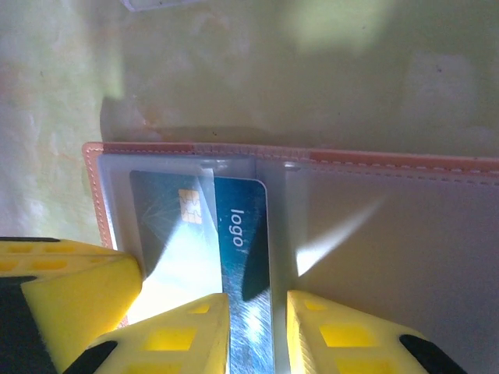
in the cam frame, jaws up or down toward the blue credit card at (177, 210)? In the picture, up.
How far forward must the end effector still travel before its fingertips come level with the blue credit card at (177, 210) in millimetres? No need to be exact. 18mm forward.
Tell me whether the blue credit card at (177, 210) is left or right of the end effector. Left!
